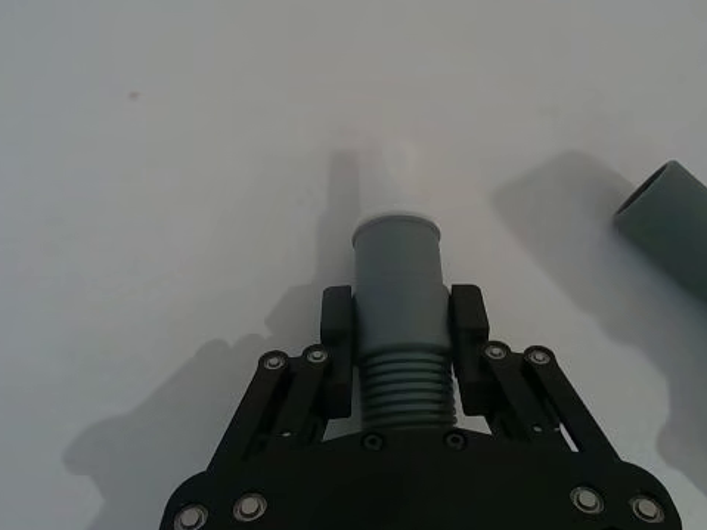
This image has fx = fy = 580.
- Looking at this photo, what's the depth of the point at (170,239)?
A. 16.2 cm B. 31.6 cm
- A.
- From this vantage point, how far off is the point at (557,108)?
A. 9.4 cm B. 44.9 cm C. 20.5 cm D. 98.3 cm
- C.
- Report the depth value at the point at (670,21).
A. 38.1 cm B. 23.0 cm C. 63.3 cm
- B.
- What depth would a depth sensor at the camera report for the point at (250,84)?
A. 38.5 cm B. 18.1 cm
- B.
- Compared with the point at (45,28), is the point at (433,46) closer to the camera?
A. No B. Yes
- A.
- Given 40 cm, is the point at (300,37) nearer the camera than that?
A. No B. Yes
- B.
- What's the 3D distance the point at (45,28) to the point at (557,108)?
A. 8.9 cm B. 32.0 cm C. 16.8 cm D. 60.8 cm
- C.
